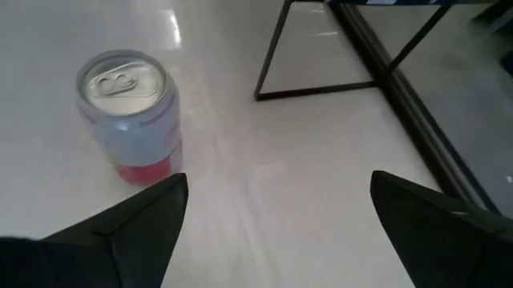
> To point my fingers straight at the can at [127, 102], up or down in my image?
Up
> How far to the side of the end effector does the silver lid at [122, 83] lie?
Left 93mm
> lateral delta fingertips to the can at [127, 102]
Left 88mm
